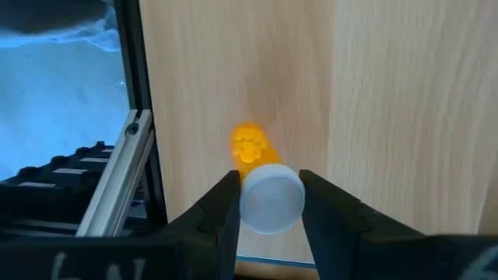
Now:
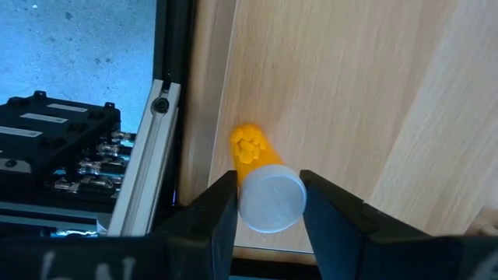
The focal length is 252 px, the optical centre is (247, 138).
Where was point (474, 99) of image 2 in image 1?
[402, 63]
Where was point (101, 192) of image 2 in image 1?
hidden
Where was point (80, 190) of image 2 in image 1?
hidden
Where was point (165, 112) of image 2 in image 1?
[135, 133]
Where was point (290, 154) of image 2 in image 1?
[223, 152]
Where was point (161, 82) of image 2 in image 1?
[135, 110]
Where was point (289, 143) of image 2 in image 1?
[218, 142]
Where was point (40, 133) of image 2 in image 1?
[86, 170]
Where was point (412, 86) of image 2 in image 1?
[321, 64]
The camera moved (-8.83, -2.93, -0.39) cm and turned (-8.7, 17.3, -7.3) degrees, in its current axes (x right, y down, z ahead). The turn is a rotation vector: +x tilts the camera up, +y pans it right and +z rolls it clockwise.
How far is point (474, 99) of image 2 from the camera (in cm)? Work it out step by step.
In image 1: (402, 63)
Lens distortion: small
Without the rotation = (402, 63) rotated by (8.7, -17.3, 7.3) degrees = (326, 46)
Disparity in x = 326 − 474 = -148 px
Pixels from centre = 326 − 247 = 79 px
Depth = (focal length × move right − pixels from centre × move ahead) / disparity = (252 × (-8.83) − 79 × (-0.39)) / (-148) = (-2225.16 − (-30.81)) / (-148) = -2194.35 / (-148) = 14.8 cm
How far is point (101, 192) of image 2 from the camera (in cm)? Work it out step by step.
In image 1: hidden, so can't triangulate
Depth by eye ≈ 21.7 cm
